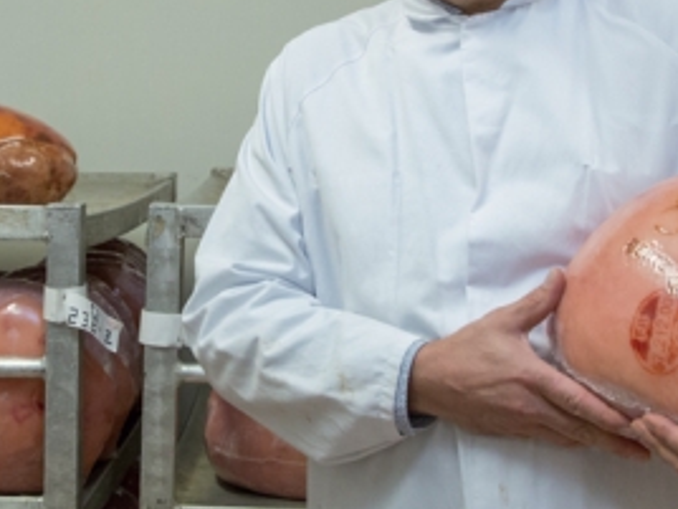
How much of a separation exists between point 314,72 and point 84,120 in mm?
1055

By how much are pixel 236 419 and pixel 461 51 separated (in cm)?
60

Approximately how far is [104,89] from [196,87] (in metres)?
0.18

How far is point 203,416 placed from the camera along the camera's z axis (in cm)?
181

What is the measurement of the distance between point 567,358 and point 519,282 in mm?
119

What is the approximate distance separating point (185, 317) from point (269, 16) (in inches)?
43.3

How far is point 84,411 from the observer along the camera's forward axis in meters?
1.35

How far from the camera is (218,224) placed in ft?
3.72

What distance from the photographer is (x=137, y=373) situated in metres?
1.55

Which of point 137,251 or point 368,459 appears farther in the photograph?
point 137,251

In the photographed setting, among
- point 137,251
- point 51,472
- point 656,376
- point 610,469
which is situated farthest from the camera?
point 137,251

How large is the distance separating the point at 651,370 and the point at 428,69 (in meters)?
0.40

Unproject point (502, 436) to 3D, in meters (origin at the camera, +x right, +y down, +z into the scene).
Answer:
(0.15, 0.17, 1.02)

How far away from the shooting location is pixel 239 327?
1042 millimetres

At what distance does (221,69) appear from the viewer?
209 cm

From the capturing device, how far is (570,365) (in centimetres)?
94

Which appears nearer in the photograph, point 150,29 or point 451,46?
point 451,46

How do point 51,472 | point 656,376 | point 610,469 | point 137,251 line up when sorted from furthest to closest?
1. point 137,251
2. point 51,472
3. point 610,469
4. point 656,376

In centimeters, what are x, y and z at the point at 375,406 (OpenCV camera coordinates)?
(3, 14, 98)

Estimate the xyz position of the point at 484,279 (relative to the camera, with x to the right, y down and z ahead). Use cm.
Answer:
(14, 2, 104)

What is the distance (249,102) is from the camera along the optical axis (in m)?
2.11

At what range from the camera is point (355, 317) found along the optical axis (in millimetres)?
1011
